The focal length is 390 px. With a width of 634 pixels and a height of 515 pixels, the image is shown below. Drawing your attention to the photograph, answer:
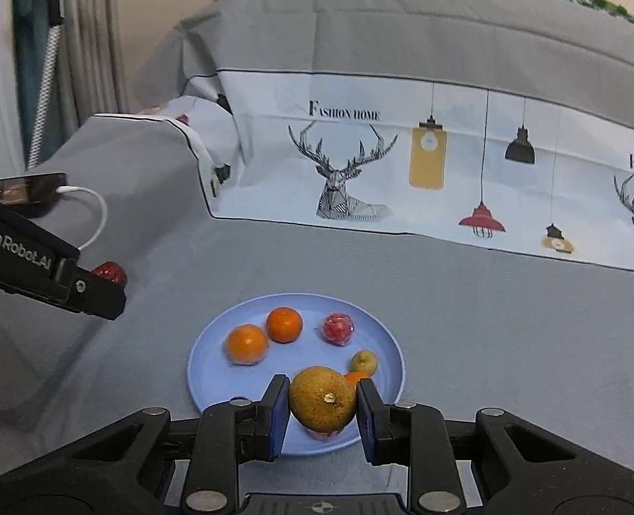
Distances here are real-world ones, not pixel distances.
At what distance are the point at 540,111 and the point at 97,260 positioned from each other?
2.316 ft

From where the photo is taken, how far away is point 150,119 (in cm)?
54.3

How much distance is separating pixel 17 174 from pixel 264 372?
1019mm

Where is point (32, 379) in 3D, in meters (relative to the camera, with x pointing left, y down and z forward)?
(0.264, 0.105, 0.283)

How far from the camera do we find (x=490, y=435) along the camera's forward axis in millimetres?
74

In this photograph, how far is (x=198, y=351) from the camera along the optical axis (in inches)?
13.97

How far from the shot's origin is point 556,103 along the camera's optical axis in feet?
1.871

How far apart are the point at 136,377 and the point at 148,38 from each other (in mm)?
948

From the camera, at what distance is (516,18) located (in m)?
0.547

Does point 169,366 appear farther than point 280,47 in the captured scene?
No

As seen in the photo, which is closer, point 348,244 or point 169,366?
point 169,366

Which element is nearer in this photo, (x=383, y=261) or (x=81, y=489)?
(x=81, y=489)

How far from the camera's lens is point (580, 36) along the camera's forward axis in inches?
20.42

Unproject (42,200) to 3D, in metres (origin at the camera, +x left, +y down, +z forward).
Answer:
(0.270, -0.062, 0.321)

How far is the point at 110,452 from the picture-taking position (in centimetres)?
7.0

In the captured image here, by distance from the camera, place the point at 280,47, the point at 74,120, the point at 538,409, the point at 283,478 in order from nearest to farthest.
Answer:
the point at 283,478 → the point at 538,409 → the point at 280,47 → the point at 74,120

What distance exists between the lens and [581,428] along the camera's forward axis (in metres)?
0.289

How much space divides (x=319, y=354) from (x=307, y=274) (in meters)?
0.143

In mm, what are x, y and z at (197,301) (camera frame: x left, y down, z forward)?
(141, 50, 453)

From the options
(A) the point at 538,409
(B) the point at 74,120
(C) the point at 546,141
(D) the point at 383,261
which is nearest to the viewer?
(A) the point at 538,409

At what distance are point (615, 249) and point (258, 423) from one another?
705mm

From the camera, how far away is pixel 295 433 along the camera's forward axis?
301mm

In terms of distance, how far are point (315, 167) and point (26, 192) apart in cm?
47.4
